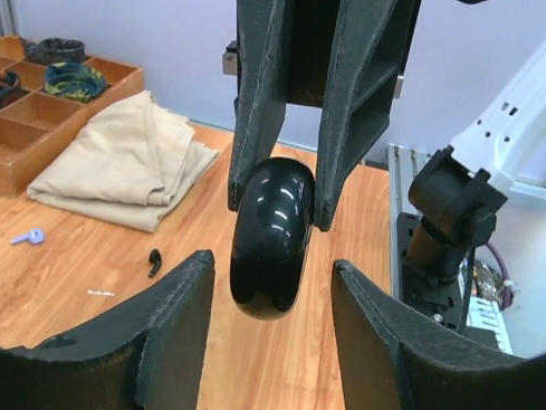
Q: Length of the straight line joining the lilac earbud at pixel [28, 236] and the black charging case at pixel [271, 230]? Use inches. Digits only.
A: 17.5
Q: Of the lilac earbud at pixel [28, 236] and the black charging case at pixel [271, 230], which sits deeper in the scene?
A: lilac earbud
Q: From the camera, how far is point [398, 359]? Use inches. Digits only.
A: 2.6
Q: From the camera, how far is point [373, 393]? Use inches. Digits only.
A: 3.2
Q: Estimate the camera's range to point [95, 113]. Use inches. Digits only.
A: 25.2
